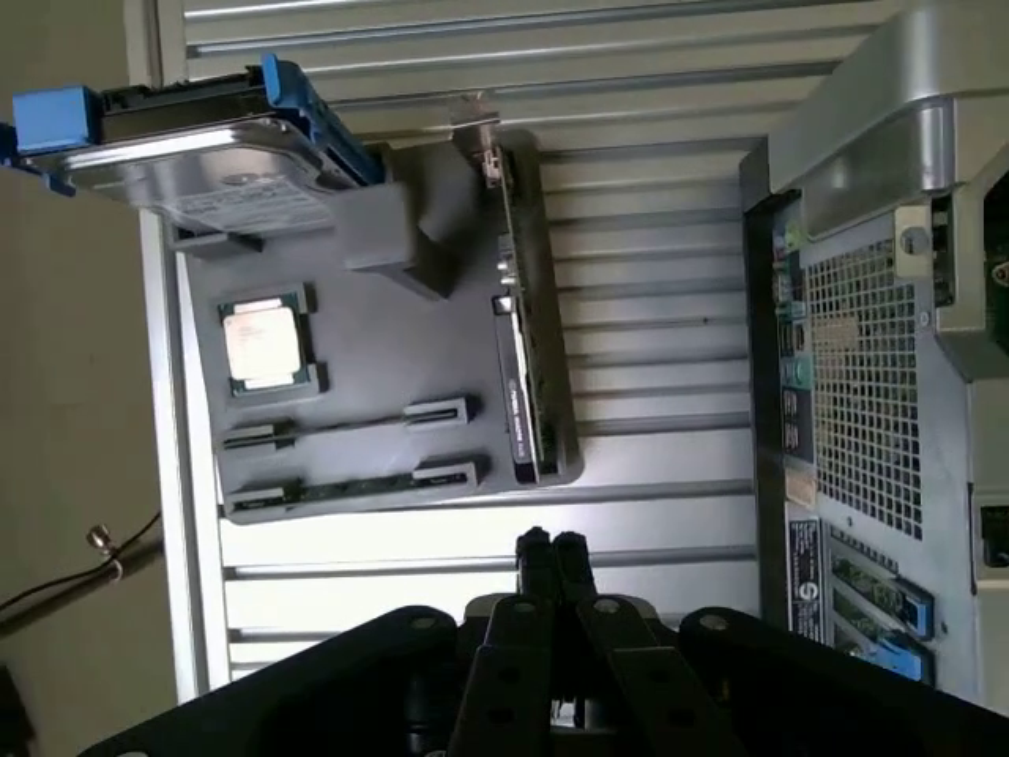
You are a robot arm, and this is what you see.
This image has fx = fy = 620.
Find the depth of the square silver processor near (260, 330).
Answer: Its depth is about 0.350 m.
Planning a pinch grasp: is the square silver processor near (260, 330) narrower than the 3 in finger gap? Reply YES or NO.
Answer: YES
